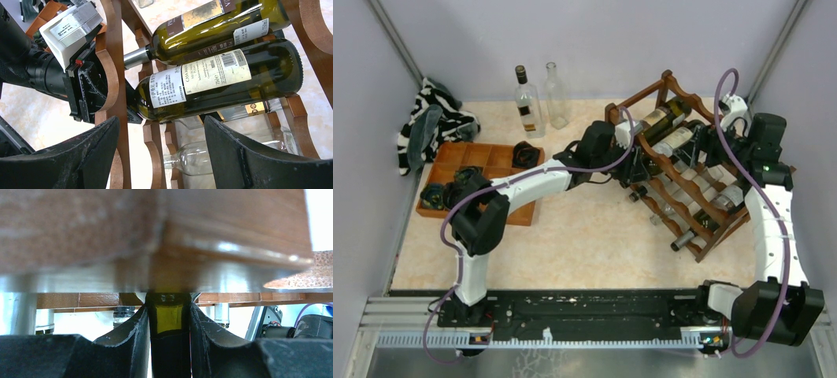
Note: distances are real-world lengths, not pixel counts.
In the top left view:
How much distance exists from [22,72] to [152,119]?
0.611ft

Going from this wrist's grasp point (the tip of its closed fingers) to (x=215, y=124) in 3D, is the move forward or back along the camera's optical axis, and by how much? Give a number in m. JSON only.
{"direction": "back", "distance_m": 0.028}

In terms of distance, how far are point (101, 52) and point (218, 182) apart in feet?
0.590

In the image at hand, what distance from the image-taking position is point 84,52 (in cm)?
21.8

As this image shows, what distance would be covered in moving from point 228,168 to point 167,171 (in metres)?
0.316

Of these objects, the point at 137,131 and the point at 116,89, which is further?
the point at 137,131

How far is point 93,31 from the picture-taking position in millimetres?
204

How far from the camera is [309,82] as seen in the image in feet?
1.135

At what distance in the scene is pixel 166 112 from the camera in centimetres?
23.7

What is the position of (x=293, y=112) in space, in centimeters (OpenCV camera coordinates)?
(16.8, 2.2, 22.3)

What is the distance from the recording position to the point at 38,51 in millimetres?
235

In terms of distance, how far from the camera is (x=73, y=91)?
0.706 feet

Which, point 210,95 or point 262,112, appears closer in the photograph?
point 210,95

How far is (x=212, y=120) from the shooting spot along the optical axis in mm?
129

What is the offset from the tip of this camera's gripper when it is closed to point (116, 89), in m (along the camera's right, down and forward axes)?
(-0.056, -0.028, 0.053)

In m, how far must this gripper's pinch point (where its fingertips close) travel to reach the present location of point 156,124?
0.145

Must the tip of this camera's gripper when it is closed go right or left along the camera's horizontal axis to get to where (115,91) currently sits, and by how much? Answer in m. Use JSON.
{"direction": "left", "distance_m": 0.057}

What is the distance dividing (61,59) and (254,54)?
22.5cm

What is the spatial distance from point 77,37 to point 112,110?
3.40 inches

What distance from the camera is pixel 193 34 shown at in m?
0.263

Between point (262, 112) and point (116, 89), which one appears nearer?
point (116, 89)

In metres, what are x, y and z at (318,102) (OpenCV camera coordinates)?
(0.300, 0.014, 0.332)

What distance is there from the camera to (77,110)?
239mm

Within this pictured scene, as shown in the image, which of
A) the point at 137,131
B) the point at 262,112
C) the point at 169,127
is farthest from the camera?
the point at 137,131

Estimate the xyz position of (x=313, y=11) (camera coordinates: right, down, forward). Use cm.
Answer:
(13.9, -8.0, 16.0)

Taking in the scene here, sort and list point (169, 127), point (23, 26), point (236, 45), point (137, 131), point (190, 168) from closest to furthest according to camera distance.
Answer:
point (236, 45), point (190, 168), point (169, 127), point (137, 131), point (23, 26)

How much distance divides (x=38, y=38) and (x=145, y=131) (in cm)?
57.4
